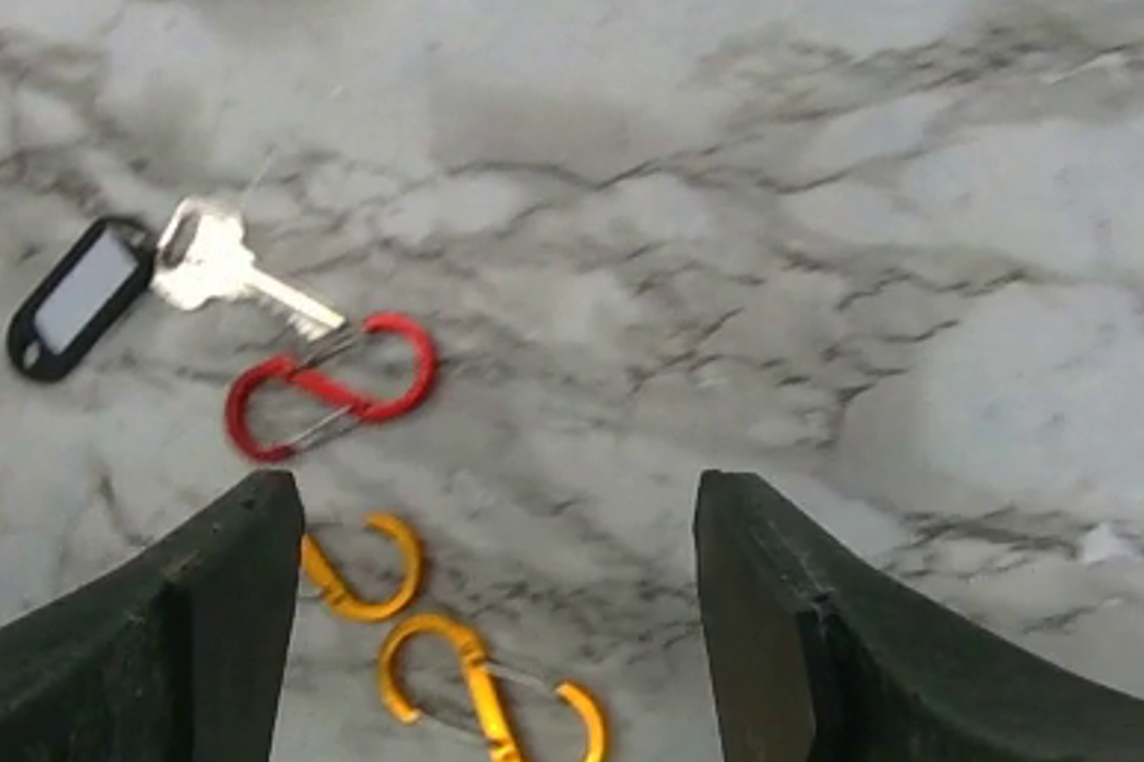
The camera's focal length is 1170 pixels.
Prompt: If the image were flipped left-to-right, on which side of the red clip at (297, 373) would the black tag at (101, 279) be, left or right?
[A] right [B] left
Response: A

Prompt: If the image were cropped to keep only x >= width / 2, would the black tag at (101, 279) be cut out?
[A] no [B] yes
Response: B

